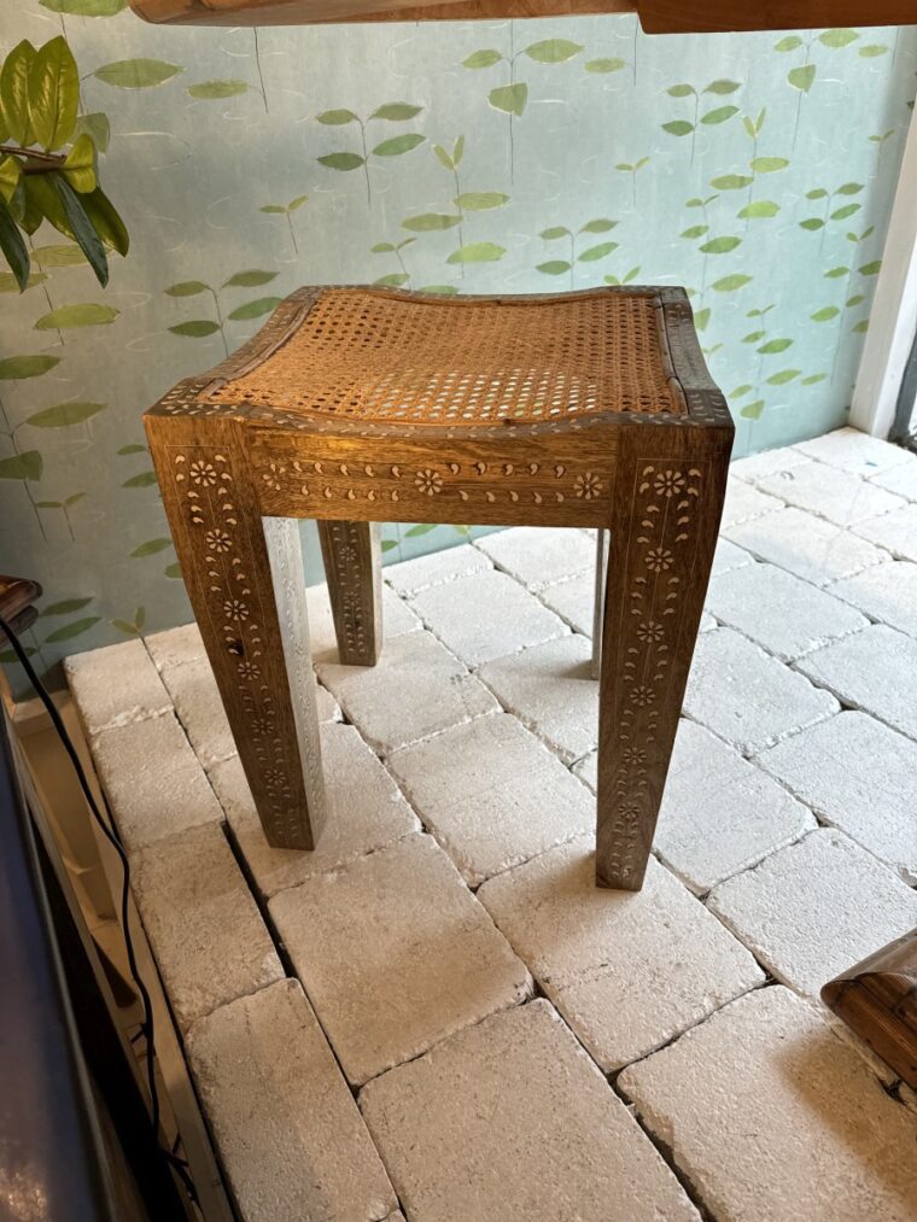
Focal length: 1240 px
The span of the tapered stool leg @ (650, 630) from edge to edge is 6.5 centimeters.
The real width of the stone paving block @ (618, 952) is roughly 14.6 centimeters.
